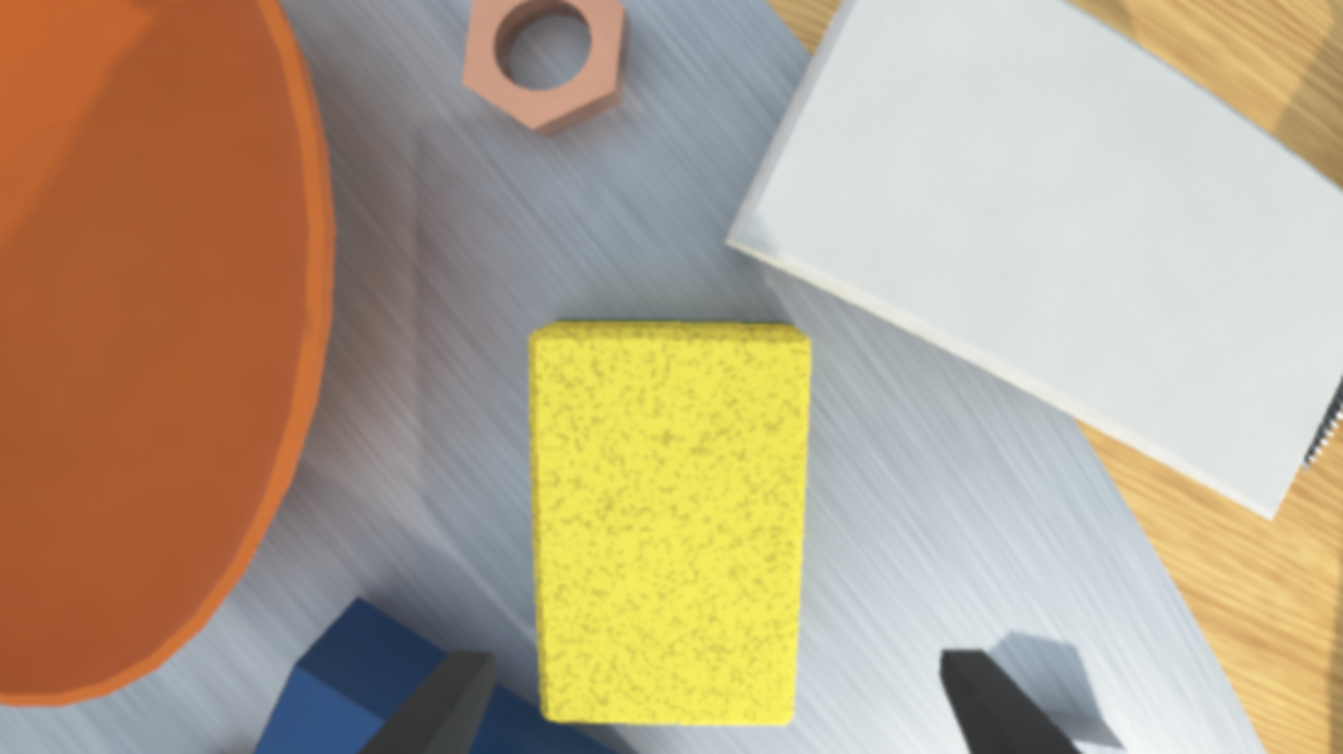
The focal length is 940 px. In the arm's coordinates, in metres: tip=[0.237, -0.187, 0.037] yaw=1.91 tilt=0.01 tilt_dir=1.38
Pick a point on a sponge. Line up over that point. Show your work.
Sponge: at (667, 518)
Where the gripper would land: (715, 551)
Error right in the picture ≈ -0.010 m
Error up in the picture ≈ 0.007 m
Picture right, in the arm's axes = (cos(yaw), sin(yaw)) = (cos(1.91), sin(1.91)) = (-0.333, 0.943)
Picture up, in the arm's axes = (-sin(yaw), cos(yaw)) = (-0.943, -0.333)
Move = error right × picture right + error up × picture up = -0.010 × (-0.333, 0.943) + 0.007 × (-0.943, -0.333) = (-0.003, -0.012) m
New position = tip + move = (0.237, -0.187) + (-0.003, -0.012) = (0.234, -0.199) m
Distance to move = √((-0.003)² + (-0.012)²) = 0.012 m
Lined up to begin with (within 0.02 m)? 0.012 < 0.02, so yes
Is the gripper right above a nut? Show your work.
Nut: at (525, 10)
Where the gripper would land: (715, 551)
Error right in the picture ≈ -0.040 m
Error up in the picture ≈ 0.114 m
Picture right, in the arm's axes = (cos(yaw), sin(yaw)) = (cos(1.91), sin(1.91)) = (-0.333, 0.943)
Picture up, in the arm's axes = (-sin(yaw), cos(yaw)) = (-0.943, -0.333)
Move = error right × picture right + error up × picture up = -0.040 × (-0.333, 0.943) + 0.114 × (-0.943, -0.333) = (-0.094, -0.076) m
New position = tip + move = (0.237, -0.187) + (-0.094, -0.076) = (0.143, -0.263) m
Distance to move = √((-0.094)² + (-0.076)²) = 0.121 m
Lined up (within 0.02 m)? 0.121 ≥ 0.02, so no
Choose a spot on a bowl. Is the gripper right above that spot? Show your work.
Bowl: at (32, 293)
Where the gripper would land: (715, 551)
Error right in the picture ≈ -0.180 m
Error up in the picture ≈ 0.062 m
Picture right, in the arm's axes = (cos(yaw), sin(yaw)) = (cos(1.91), sin(1.91)) = (-0.333, 0.943)
Picture up, in the arm's axes = (-sin(yaw), cos(yaw)) = (-0.943, -0.333)
Move = error right × picture right + error up × picture up = -0.180 × (-0.333, 0.943) + 0.062 × (-0.943, -0.333) = (0.001, -0.190) m
New position = tip + move = (0.237, -0.187) + (0.001, -0.190) = (0.238, -0.377) m
Distance to move = √(0.001² + (-0.190)²) = 0.190 m
Lined up (within 0.02 m)? 0.190 ≥ 0.02, so no
